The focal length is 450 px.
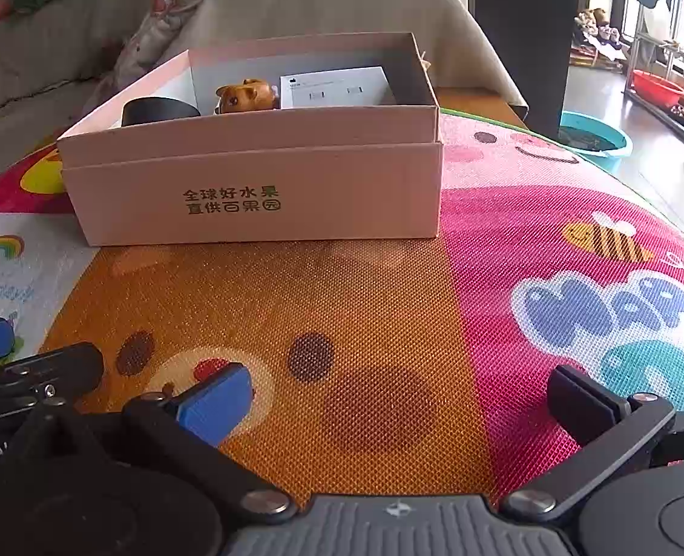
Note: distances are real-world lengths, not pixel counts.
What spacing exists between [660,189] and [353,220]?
5.107 ft

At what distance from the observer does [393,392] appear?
15.1cm

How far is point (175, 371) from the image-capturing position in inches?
6.50

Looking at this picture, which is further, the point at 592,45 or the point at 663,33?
the point at 592,45

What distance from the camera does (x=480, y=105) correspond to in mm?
391

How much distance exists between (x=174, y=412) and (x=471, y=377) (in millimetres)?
102

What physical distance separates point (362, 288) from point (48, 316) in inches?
6.29

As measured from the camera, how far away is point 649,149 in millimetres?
1520

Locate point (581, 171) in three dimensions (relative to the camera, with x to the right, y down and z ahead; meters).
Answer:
(0.160, -0.072, 0.268)

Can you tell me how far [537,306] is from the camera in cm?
17.4

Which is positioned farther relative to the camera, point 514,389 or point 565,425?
point 514,389

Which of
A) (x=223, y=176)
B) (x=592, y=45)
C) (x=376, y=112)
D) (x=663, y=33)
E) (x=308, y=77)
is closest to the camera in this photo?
(x=376, y=112)

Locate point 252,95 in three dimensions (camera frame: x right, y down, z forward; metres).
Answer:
(-0.063, -0.120, 0.281)

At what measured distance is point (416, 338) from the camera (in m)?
0.17

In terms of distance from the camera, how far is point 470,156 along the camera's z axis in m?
0.28

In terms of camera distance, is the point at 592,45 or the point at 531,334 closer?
the point at 531,334

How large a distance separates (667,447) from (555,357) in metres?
0.08

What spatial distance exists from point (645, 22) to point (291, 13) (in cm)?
245.3

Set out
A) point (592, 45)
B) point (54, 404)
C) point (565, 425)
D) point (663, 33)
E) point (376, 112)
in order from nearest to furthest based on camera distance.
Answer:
1. point (54, 404)
2. point (565, 425)
3. point (376, 112)
4. point (663, 33)
5. point (592, 45)

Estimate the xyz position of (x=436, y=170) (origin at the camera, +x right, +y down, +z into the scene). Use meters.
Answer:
(0.041, -0.047, 0.192)

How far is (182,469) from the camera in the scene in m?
0.07

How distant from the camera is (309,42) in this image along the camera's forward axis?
33.1 cm

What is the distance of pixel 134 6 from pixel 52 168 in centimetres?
85.7
